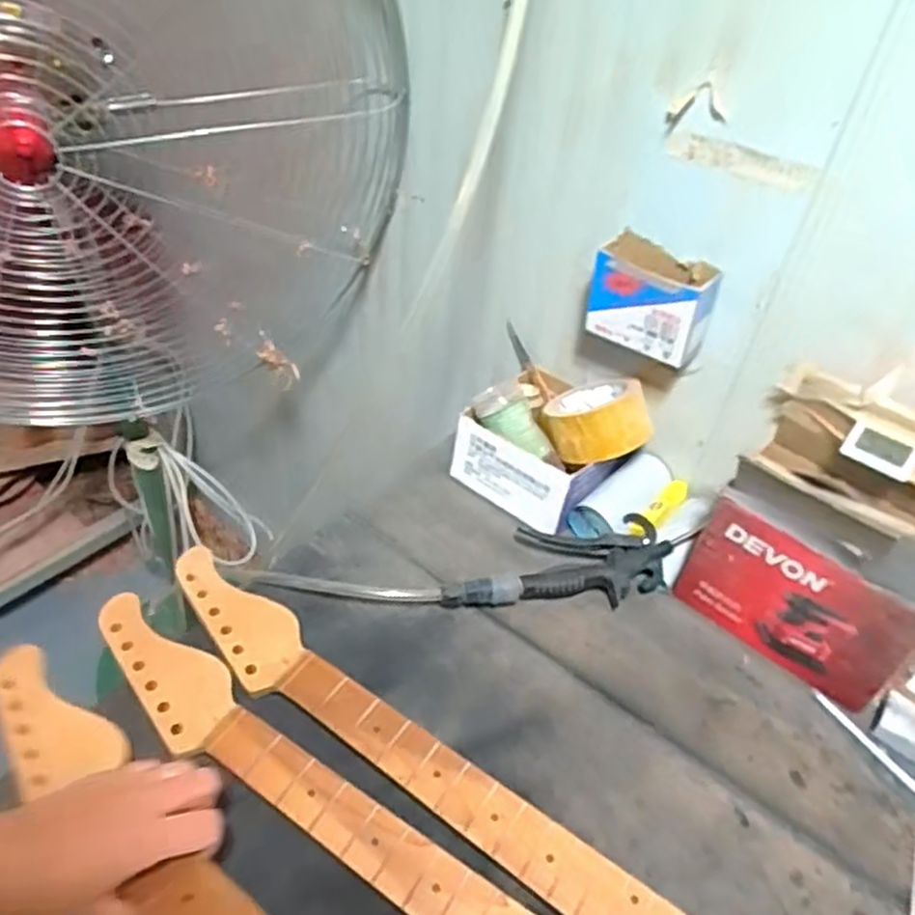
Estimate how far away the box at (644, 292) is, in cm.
72.3
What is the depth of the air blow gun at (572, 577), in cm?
75.3
